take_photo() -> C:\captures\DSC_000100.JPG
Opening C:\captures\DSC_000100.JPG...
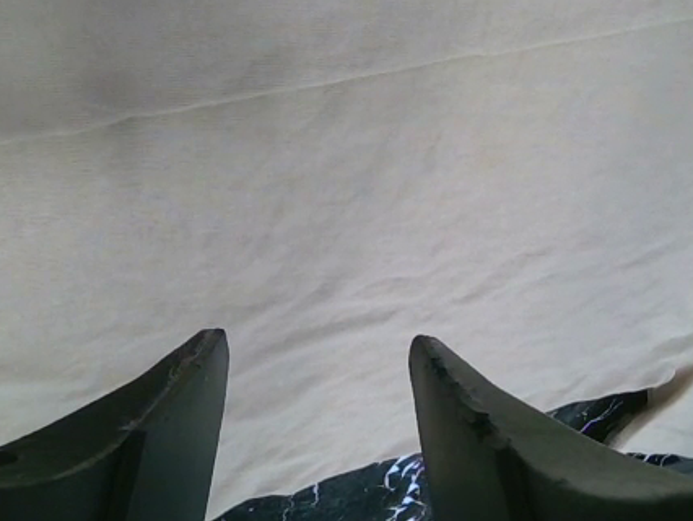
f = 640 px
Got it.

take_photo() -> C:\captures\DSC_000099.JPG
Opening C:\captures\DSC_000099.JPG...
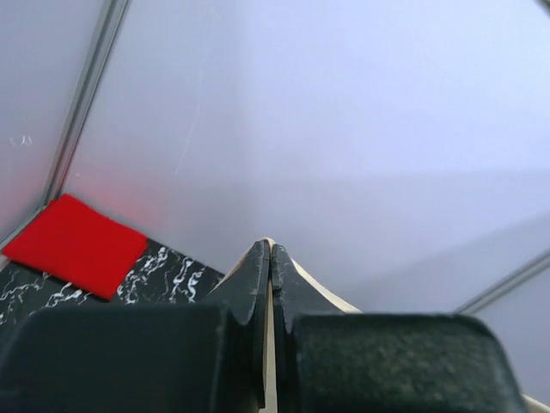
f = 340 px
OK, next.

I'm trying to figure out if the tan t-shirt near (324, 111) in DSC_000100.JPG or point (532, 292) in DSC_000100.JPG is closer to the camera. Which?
The tan t-shirt near (324, 111) in DSC_000100.JPG
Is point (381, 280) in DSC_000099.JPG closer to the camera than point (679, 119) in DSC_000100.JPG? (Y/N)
N
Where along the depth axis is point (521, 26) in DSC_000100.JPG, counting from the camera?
About 20.3 cm
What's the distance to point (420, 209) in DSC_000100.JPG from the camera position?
About 23.6 cm
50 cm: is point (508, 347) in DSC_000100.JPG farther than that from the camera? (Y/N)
N
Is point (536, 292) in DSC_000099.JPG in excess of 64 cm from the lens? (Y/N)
Y
